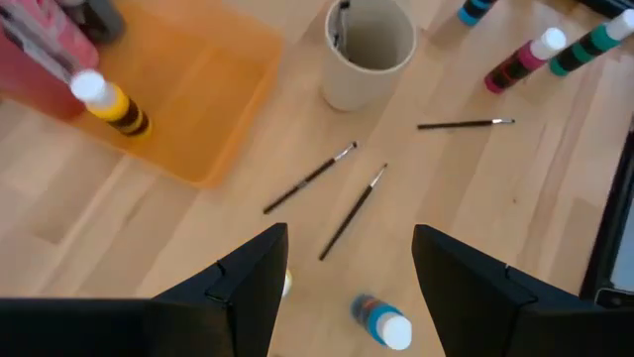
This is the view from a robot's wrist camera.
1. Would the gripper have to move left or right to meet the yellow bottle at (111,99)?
Left
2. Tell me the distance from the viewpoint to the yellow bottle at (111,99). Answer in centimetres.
28.4 centimeters
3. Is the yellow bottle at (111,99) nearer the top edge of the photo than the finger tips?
Yes
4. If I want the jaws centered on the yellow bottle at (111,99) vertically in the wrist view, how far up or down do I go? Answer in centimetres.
2.7 centimeters up
